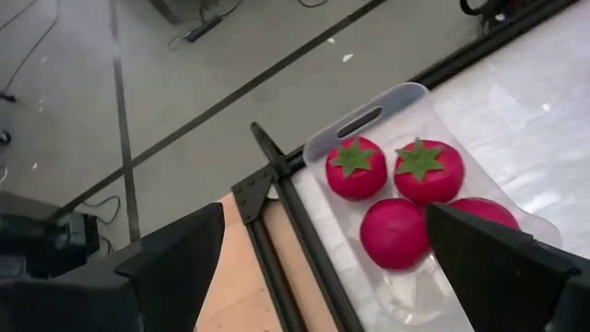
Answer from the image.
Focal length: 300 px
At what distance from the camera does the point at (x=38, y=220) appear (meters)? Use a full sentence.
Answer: Along the camera's viewing axis, the point at (x=38, y=220) is 1.54 m out.
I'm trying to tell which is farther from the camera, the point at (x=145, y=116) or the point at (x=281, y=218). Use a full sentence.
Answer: Between the point at (x=145, y=116) and the point at (x=281, y=218), the one lying at greater depth is the point at (x=145, y=116).
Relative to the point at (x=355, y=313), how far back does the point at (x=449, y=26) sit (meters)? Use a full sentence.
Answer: The distance from the camera to the point at (x=449, y=26) exceeds that to the point at (x=355, y=313) by 1.05 m.
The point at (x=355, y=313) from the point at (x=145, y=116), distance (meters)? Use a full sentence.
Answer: Between the point at (x=355, y=313) and the point at (x=145, y=116), the distance is 2.09 m.
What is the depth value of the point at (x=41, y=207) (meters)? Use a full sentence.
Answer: The camera depth at the point at (x=41, y=207) is 1.62 m.
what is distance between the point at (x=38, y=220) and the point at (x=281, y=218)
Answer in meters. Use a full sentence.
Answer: From the point at (x=38, y=220) to the point at (x=281, y=218) it is 1.77 m.
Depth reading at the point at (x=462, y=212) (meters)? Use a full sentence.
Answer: Seen from the camera, the point at (x=462, y=212) lies at a depth of 0.10 m.
